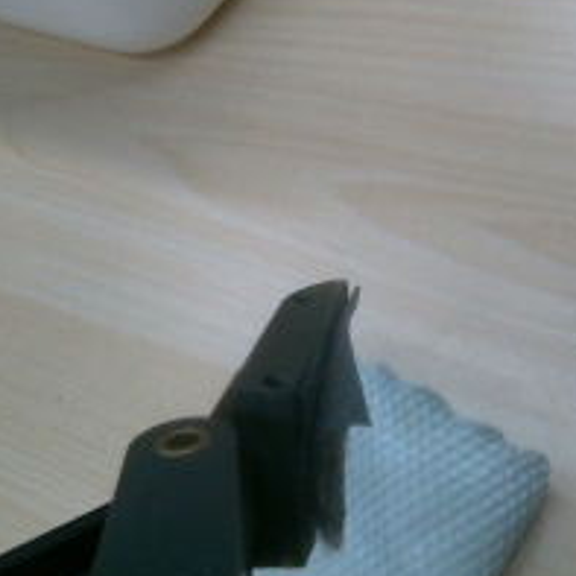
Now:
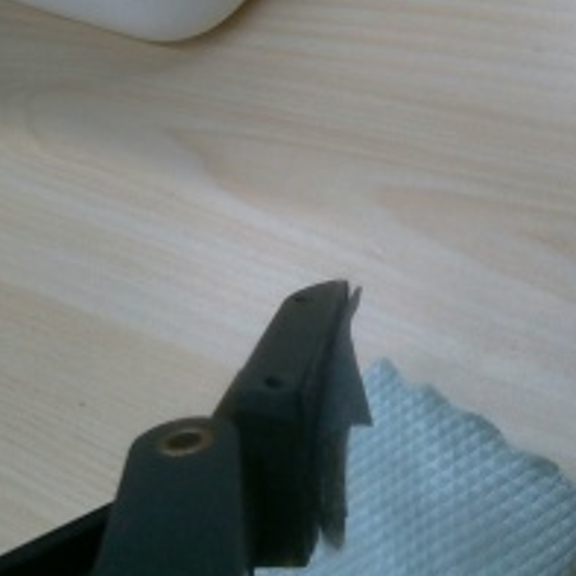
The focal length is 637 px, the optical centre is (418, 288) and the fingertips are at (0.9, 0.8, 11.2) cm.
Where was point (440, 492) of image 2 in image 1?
[393, 463]
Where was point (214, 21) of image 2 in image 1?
[185, 33]
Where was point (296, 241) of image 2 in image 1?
[263, 237]
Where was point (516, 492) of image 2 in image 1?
[463, 459]
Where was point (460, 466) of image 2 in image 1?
[412, 437]
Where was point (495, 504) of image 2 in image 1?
[444, 471]
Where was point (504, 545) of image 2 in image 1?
[453, 509]
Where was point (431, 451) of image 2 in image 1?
[384, 425]
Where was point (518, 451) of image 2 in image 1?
[465, 420]
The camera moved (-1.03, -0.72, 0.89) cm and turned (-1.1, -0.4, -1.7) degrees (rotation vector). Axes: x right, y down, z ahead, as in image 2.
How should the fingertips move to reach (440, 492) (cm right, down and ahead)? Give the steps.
Match in image 1: (393, 463)
Lens distortion: small
Corrected for the turn = (393, 463) rotated by (1.1, 0.4, 1.7) degrees = (393, 449)
Shift in x = 393 - 440 = -47 px
Pixels from centre = 393 - 418 = -25 px
Depth = (focal length × move right - pixels from centre × move ahead) / shift = (637 × (-1.03) - (-25) × 0.89) / (-47) = (-656.11 - (-22.25)) / (-47) = -633.86 / (-47) = 13.5 cm
Right of the camera = (x - centre x) × depth / focal length = (440 - 418) × 13.5 / 637 = 0.5 cm
Down from the camera = (y - centre y) × depth / focal length = (492 - 288) × 13.5 / 637 = 4.3 cm
From the fingertips = (right, down, depth) - fingertips = (0.5, 4.3, 13.5) - (0.9, 0.8, 11.2) = (-0.4, 3.5, 2.3) cm
Would the fingertips close on that exact spot? no
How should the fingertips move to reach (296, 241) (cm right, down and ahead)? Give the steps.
Match in image 1: (263, 237)
Lens distortion: small
Corrected for the turn = (263, 237) rotated by (1.1, 0.4, 1.7) degrees = (269, 220)
Shift in x = 269 - 296 = -27 px
Pixels from centre = 269 - 418 = -149 px
Depth = (focal length × move right - pixels from centre × move ahead) / shift = (637 × (-1.03) - (-149) × 0.89) / (-27) = (-656.11 - (-132.61)) / (-27) = -523.5 / (-27) = 19.4 cm
Right of the camera = (x - centre x) × depth / focal length = (296 - 418) × 19.4 / 637 = -3.7 cm
Down from the camera = (y - centre y) × depth / focal length = (241 - 288) × 19.4 / 637 = -1.4 cm
From the fingertips = (right, down, depth) - fingertips = (-3.7, -1.4, 19.4) - (0.9, 0.8, 11.2) = (-4.6, -2.2, 8.2) cm
Would the fingertips close on that exact spot? no
